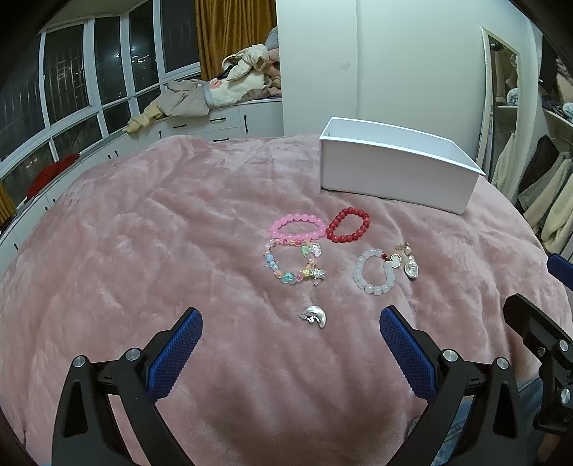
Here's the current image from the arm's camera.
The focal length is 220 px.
Q: How far are the spot at 304,256 and the pink blanket at 143,233 from each other? I need it in cm.
A: 25.7 cm.
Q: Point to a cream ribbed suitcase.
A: No cream ribbed suitcase in this image.
Q: Point to a silver pendant, then give the depth in cm.
A: 412,268, 25.0 cm
Q: Find the white box and give the pixel.
A: 398,169
Q: Could you estimate how far the silver moon charm is from the camera? I need it in cm.
A: 21.5 cm.
